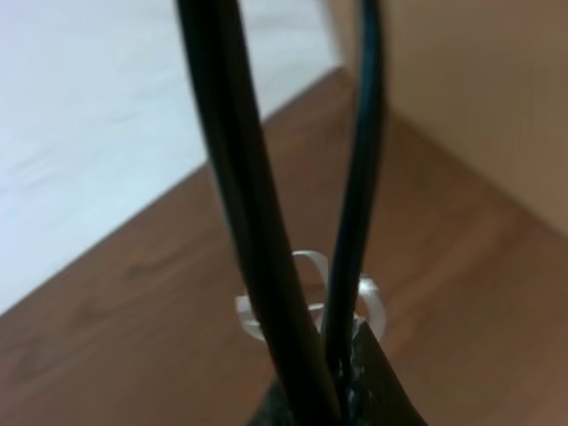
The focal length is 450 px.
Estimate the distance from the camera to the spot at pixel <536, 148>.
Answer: It's roughly 39.5 cm from the lens.
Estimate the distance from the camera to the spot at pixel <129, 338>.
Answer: It's roughly 54.3 cm from the lens.
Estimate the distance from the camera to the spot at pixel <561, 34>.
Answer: It's roughly 28.8 cm from the lens.
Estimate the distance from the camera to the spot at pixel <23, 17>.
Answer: It's roughly 40.9 cm from the lens.
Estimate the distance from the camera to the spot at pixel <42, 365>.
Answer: It's roughly 55.9 cm from the lens.
